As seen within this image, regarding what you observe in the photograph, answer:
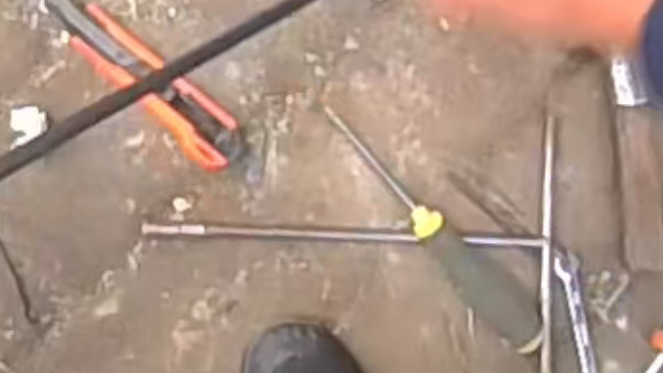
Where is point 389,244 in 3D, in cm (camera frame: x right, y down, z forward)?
(3.9, 3.9, 80.6)

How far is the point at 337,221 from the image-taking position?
0.799m

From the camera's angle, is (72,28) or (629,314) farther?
(629,314)

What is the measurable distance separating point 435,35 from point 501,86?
0.194 feet

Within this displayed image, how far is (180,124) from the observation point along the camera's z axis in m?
0.757

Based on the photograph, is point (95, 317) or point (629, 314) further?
point (629, 314)

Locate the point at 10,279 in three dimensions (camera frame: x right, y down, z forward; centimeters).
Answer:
(-20.5, 5.9, 75.4)

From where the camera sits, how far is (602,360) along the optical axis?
842 mm

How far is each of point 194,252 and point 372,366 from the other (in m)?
0.144

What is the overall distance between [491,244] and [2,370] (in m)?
0.333

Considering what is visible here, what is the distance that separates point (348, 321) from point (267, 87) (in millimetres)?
167

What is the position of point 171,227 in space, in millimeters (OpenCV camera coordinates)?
(-105, 27, 775)

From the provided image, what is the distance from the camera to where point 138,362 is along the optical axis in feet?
2.538

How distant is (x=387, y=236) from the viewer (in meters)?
0.803

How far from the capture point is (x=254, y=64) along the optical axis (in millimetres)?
789

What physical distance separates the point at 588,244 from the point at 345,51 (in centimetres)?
22.0

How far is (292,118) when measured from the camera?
793 mm

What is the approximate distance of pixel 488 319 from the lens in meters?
0.817

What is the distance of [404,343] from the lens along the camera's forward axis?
0.810 m

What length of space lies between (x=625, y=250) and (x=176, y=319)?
0.316 m
